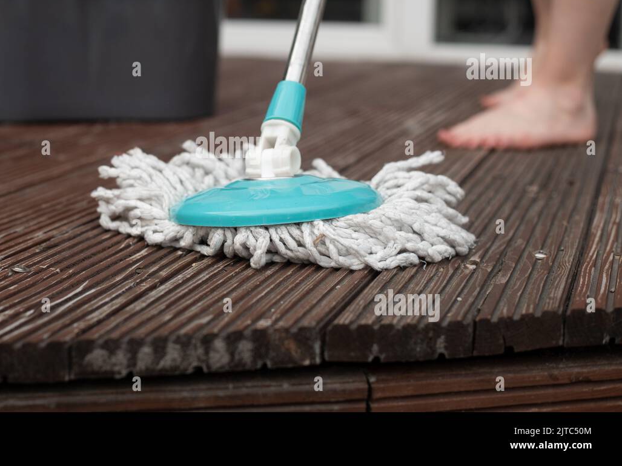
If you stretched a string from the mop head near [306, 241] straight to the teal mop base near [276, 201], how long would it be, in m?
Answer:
0.05
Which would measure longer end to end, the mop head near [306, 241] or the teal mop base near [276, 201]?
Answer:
mop head
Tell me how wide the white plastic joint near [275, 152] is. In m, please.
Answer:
0.04
